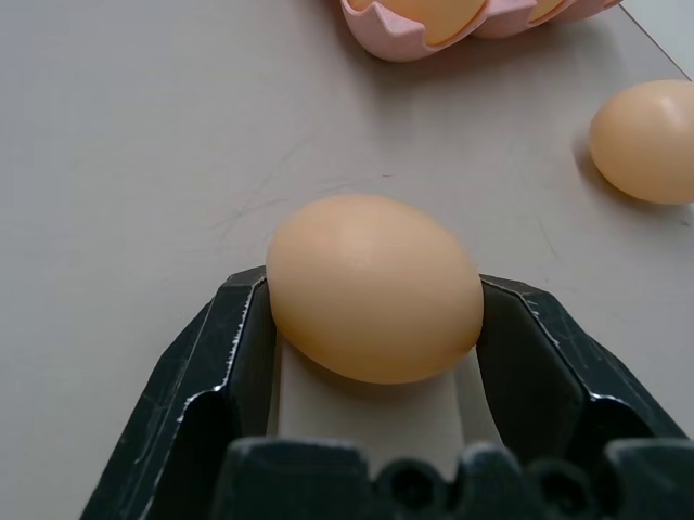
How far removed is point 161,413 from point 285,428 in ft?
0.128

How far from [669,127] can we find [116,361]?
0.165m

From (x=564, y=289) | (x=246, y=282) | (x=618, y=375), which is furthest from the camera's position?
(x=564, y=289)

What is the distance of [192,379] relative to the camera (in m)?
0.061

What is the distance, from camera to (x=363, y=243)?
8.1 cm

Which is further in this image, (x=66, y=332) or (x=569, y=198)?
(x=569, y=198)

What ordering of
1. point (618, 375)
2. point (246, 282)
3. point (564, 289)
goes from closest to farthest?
point (618, 375), point (246, 282), point (564, 289)

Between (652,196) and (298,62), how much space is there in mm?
126

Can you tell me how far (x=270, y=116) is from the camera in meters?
0.138

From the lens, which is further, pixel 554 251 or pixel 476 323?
pixel 554 251

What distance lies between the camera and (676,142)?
0.128 metres

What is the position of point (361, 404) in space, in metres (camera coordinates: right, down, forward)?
(0.005, 0.032, 0.095)

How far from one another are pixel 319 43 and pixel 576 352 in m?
0.136

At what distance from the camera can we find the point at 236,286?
8.2 centimetres

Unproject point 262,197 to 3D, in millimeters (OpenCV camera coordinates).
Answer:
(-23, -18, 124)

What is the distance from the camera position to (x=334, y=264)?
0.079m

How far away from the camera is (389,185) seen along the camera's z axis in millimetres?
132

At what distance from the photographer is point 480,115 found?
15.2cm

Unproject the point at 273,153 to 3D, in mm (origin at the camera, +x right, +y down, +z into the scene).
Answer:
(-21, -33, 131)

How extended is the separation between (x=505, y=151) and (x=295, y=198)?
0.249 feet

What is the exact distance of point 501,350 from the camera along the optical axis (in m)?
0.083

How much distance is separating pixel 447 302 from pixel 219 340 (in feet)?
0.137

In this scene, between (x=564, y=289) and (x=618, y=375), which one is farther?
(x=564, y=289)
